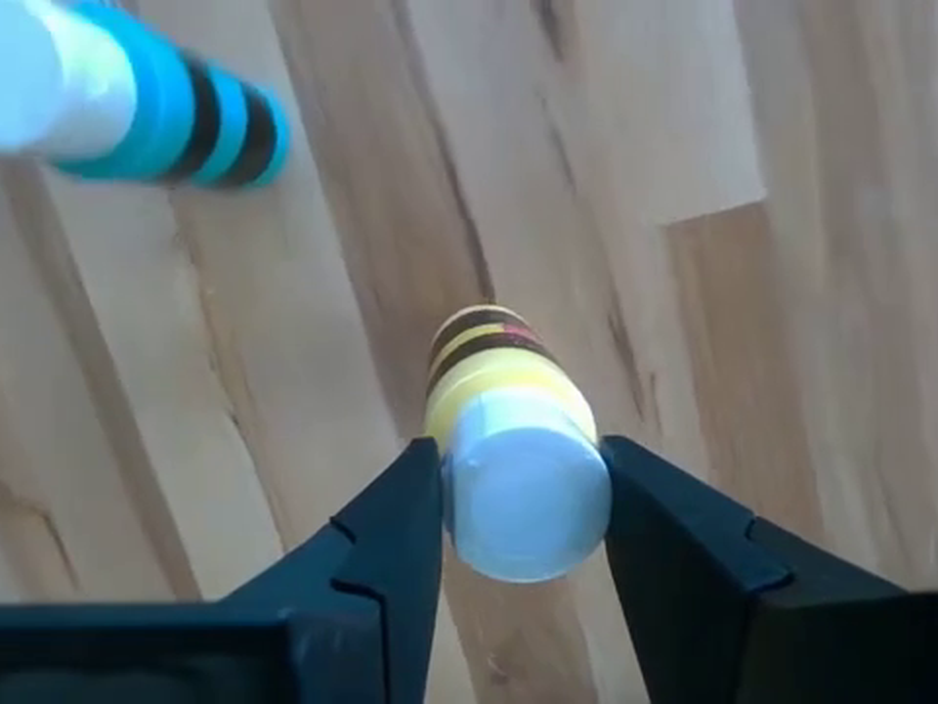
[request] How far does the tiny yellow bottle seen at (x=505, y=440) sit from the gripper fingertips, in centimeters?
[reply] 1.7
